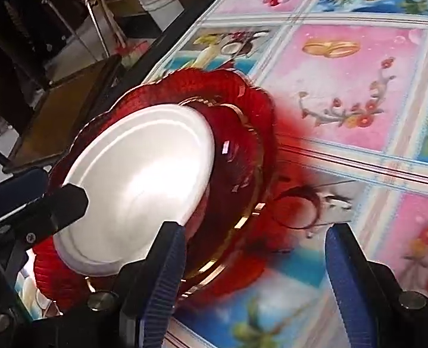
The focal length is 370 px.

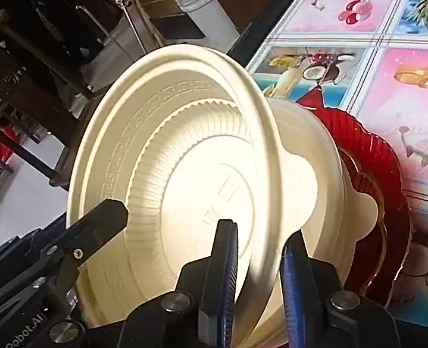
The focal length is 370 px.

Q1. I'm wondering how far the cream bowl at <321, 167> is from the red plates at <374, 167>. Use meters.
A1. A straight line from the red plates at <374, 167> to the cream bowl at <321, 167> would be 0.086 m long.

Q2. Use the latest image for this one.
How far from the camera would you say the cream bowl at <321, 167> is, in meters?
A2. The estimated depth of the cream bowl at <321, 167> from the camera is 0.146 m.

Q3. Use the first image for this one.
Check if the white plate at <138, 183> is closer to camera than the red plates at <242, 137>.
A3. No

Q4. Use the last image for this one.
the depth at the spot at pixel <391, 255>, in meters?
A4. The distance from the camera to the spot at pixel <391, 255> is 0.179 m.

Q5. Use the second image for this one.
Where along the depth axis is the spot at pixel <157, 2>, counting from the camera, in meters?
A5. The distance between the camera and the spot at pixel <157, 2> comes out to 2.134 m.

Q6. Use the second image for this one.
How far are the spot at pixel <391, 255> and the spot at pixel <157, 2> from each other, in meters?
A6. The spot at pixel <157, 2> lies at a distance from the spot at pixel <391, 255> of about 2.306 m.

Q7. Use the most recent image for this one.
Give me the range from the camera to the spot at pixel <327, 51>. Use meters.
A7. The depth of the spot at pixel <327, 51> is 0.345 m.

